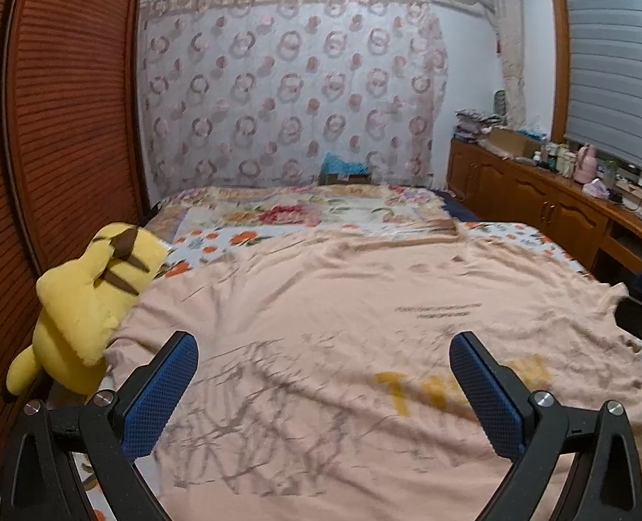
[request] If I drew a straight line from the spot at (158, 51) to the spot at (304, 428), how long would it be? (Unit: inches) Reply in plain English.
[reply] The vector from the spot at (158, 51) to the spot at (304, 428) has a length of 91.1 in.
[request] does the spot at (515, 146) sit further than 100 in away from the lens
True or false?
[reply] false
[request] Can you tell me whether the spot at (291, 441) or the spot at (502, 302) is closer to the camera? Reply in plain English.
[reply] Of the spot at (291, 441) and the spot at (502, 302), the one in front from the camera's view is the spot at (291, 441).
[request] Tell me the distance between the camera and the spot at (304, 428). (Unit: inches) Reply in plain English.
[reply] The distance between the camera and the spot at (304, 428) comes out to 7.6 in.
